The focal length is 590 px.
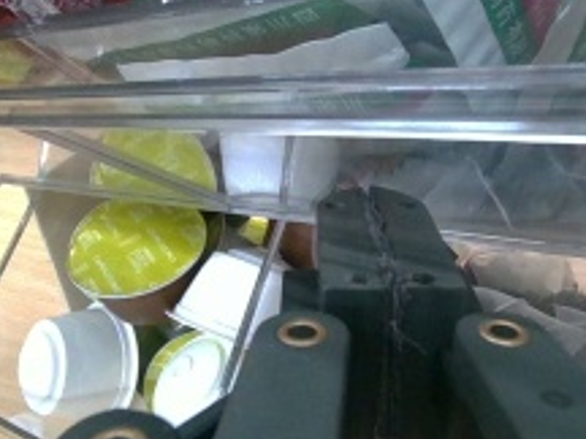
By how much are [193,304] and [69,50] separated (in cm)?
11.0

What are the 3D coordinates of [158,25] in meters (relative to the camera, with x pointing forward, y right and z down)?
(0.100, -0.023, -0.033)

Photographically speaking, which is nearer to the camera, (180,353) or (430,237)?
(430,237)

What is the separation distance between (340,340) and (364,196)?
5.5cm

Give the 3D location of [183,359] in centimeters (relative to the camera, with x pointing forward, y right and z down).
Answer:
(21.0, -3.8, 4.9)

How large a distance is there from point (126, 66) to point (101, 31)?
0.045ft

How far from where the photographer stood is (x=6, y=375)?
0.792ft

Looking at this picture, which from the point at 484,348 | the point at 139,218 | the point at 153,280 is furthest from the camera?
the point at 139,218

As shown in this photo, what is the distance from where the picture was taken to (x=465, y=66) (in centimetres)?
8.2

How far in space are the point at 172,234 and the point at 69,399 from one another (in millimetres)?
74

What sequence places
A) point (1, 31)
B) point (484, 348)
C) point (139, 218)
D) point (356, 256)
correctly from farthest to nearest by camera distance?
point (139, 218) > point (1, 31) > point (356, 256) > point (484, 348)

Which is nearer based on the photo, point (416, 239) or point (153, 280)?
point (416, 239)

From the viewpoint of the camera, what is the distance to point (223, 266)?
20.9 cm

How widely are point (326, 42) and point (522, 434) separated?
0.165ft

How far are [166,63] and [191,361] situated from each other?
0.456ft

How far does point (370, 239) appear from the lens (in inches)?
3.65

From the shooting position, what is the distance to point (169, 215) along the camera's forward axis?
9.13 inches

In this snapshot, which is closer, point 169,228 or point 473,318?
point 473,318

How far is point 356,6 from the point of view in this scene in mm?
84

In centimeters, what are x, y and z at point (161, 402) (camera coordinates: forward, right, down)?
(20.9, -4.6, 6.4)

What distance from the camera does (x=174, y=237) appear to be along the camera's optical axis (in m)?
0.224

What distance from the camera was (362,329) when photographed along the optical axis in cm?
7.9

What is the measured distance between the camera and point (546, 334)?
0.231 ft
